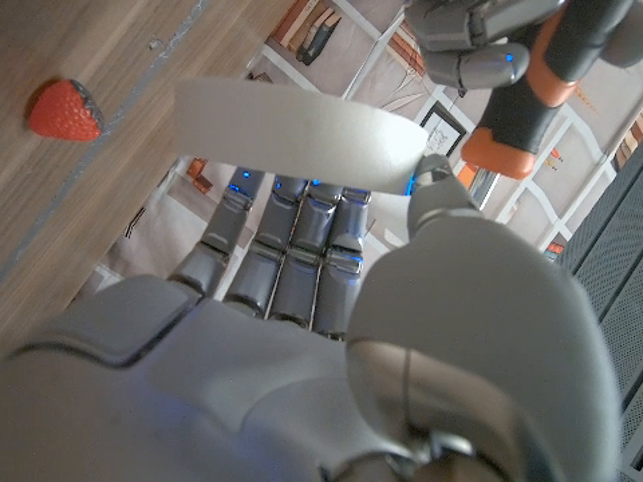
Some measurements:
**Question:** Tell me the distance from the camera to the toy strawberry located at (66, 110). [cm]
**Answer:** 21.4 centimetres

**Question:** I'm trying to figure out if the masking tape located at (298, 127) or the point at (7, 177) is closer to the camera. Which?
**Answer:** the masking tape located at (298, 127)

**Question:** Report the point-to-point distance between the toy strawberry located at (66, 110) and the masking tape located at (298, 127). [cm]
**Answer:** 22.6 centimetres

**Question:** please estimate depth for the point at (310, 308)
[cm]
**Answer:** 12.1 centimetres

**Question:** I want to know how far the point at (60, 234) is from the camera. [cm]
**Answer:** 36.0 centimetres

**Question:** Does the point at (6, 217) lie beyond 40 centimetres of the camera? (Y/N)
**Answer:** N

